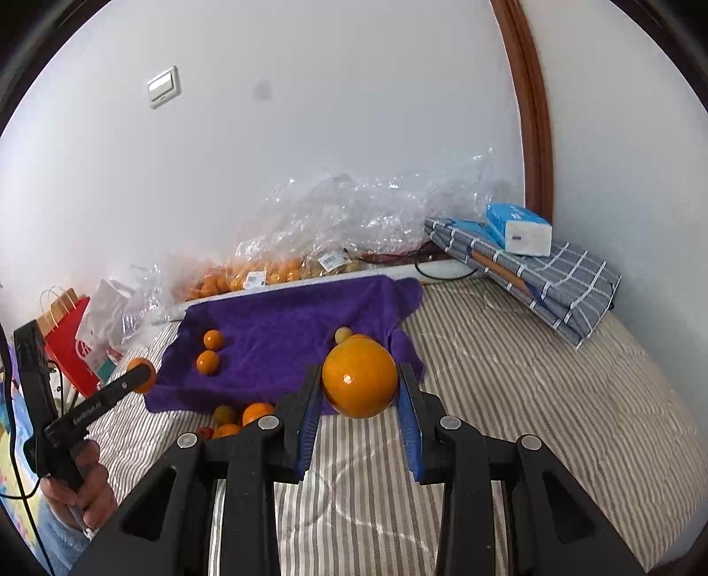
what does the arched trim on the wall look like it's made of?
it looks like brown wood.

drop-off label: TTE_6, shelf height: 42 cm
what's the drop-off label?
it's TTE_6

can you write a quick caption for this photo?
a robot gripper holds up an orange fruit over a striped cover while a hand holds a second gripper off to the left.

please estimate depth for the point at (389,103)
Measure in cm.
44.0

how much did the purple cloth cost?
i can't tell what it cost from a photo.

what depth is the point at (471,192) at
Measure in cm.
50.1

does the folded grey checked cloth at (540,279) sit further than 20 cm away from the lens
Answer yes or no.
yes

